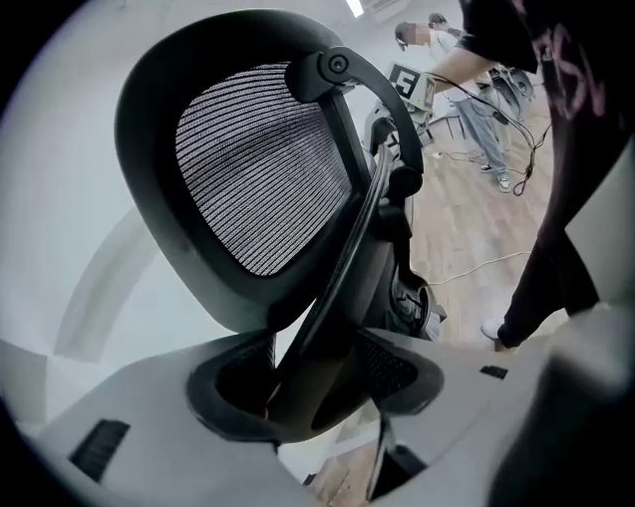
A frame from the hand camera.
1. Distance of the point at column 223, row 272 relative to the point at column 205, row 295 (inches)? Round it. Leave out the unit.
1
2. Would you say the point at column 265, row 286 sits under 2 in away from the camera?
no
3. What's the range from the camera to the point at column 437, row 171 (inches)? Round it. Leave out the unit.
60
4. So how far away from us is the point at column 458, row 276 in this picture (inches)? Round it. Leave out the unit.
33
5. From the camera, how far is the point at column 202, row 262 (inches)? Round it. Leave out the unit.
3
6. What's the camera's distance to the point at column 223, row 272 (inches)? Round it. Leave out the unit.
4
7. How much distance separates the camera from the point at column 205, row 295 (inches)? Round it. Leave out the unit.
4
